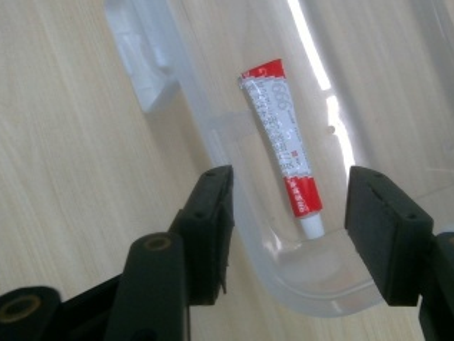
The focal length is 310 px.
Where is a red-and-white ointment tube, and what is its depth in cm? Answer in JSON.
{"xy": [262, 79], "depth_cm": 22.6}
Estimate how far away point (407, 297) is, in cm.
7.7
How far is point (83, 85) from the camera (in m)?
0.235
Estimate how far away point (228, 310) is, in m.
0.245
